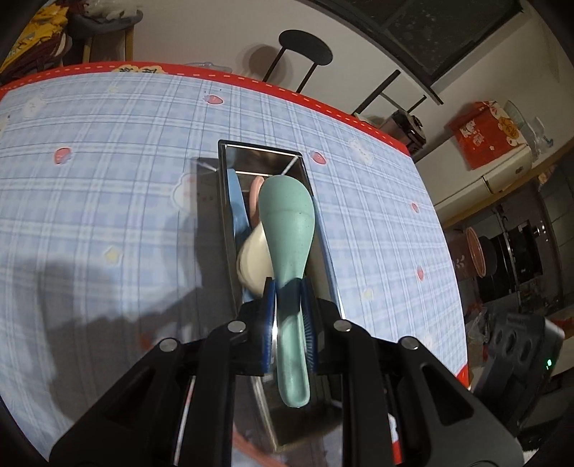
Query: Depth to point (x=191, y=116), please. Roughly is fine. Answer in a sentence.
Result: From where the picture was taken, point (x=191, y=116) is about 24 centimeters away.
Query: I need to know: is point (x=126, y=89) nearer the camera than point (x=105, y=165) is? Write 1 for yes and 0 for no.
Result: 0
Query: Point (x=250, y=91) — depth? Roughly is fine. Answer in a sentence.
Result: Point (x=250, y=91) appears at a camera distance of 32 centimeters.
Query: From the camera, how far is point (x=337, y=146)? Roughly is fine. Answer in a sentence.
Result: The z-distance from the camera to point (x=337, y=146) is 36 centimeters.
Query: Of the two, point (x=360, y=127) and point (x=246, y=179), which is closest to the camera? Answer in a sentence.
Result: Of point (x=360, y=127) and point (x=246, y=179), the one in front from the camera's view is point (x=246, y=179).
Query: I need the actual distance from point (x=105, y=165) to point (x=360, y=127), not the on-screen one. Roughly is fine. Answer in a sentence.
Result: The direct distance between point (x=105, y=165) and point (x=360, y=127) works out to 49 centimeters.
